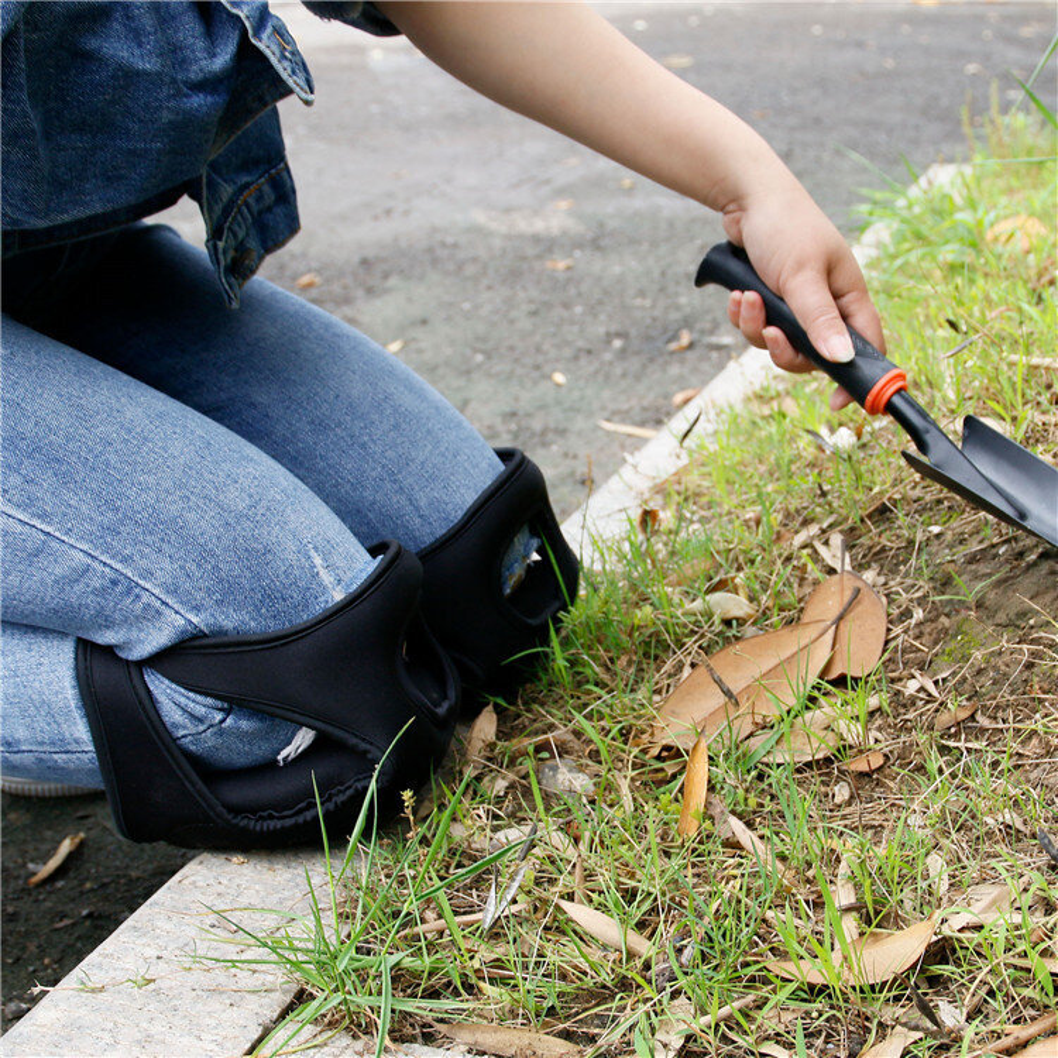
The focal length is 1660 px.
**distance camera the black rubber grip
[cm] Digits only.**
94.3

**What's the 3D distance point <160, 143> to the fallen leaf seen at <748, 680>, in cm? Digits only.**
43.3

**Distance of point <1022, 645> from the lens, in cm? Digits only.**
88.0

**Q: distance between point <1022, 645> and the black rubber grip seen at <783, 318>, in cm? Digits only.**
22.5

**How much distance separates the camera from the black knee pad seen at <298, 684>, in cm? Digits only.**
85.9

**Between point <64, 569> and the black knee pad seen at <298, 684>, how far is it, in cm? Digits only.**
13.4

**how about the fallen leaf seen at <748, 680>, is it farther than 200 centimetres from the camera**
No

